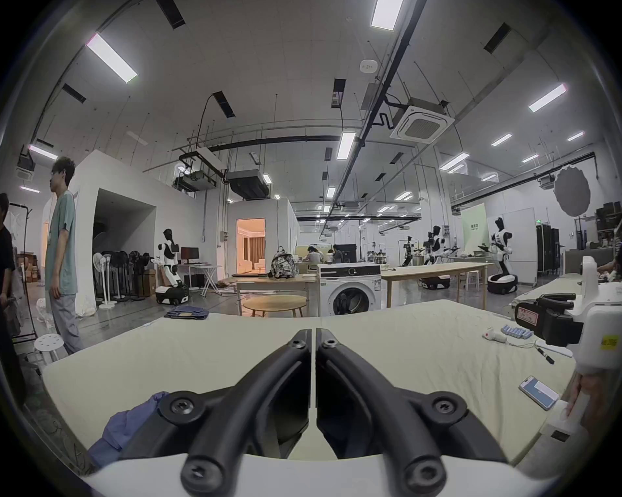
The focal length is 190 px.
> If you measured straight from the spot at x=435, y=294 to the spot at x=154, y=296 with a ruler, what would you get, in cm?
667.2 cm
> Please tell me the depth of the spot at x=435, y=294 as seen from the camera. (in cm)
Depth: 359.4 cm.
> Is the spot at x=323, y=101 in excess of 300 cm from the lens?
Yes
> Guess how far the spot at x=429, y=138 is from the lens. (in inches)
Approximately 115.2 in.
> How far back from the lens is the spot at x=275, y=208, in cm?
The depth is 672.3 cm.
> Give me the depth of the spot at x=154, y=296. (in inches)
Around 133.0 in.
